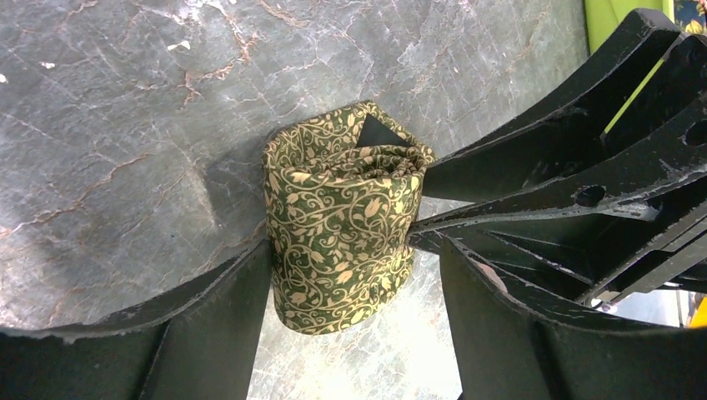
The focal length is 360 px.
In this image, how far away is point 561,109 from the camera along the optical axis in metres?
0.153

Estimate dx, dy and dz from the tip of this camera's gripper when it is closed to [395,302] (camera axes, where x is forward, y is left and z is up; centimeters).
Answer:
(8.3, -2.5, -4.7)

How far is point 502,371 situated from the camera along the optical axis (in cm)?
8.4

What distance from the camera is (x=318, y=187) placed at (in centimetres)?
13.0

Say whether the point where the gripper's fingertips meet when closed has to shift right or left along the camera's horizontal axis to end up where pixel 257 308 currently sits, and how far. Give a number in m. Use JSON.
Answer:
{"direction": "left", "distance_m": 0.034}

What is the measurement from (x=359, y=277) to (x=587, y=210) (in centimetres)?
8.7

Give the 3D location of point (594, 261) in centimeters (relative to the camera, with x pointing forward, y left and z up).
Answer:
(14.9, -9.8, -2.5)

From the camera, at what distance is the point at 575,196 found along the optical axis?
126 mm

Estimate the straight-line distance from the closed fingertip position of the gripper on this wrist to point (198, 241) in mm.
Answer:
68

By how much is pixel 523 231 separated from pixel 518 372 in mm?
87

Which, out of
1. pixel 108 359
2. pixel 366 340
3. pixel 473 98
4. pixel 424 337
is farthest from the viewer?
pixel 473 98

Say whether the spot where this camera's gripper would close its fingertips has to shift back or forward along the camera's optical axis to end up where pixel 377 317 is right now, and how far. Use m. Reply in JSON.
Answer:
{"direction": "forward", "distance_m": 0.073}

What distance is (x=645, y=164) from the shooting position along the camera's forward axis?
11.2 cm

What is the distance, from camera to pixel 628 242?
0.132 m

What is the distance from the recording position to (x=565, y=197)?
0.421ft

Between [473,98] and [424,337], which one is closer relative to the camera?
[424,337]

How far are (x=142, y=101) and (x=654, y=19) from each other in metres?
0.196

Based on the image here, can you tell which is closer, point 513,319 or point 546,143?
point 513,319

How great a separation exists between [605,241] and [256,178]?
0.501 ft

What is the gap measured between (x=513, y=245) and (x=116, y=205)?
16.2 cm

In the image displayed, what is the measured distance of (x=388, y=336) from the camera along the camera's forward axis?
22.9 centimetres

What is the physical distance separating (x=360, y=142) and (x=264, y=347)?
115mm

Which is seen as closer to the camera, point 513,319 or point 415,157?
point 513,319

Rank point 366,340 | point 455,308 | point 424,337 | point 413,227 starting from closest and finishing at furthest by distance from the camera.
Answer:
point 455,308 < point 413,227 < point 366,340 < point 424,337

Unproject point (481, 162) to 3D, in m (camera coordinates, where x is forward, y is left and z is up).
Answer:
(0.177, -0.060, 0.019)

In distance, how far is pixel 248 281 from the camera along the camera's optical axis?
115 mm

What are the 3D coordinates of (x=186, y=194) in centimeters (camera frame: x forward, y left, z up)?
(15.1, 7.3, 0.3)
